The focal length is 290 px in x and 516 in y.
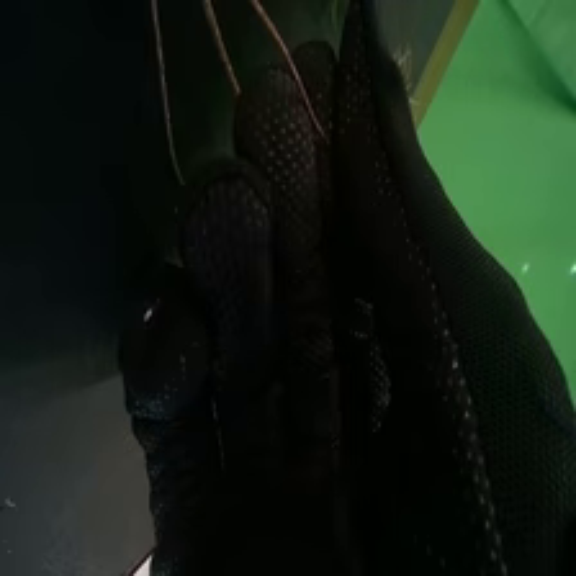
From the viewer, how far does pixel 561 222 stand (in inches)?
36.31

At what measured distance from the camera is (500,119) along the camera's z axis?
965mm

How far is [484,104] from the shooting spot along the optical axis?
976 millimetres

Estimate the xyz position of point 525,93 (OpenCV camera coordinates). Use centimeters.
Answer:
(77.2, -35.5, 94.5)

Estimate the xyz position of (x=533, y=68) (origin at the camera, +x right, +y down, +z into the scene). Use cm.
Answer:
(79.1, -39.9, 93.9)

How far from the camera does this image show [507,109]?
95.9cm

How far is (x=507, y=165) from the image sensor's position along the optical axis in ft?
3.144

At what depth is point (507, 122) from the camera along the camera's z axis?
0.959m

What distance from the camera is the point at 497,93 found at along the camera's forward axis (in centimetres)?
96.6

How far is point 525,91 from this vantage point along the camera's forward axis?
3.102 feet

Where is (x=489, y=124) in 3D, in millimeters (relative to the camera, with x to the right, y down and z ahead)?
(672, -306, 972)

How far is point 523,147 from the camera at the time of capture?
94.7 cm
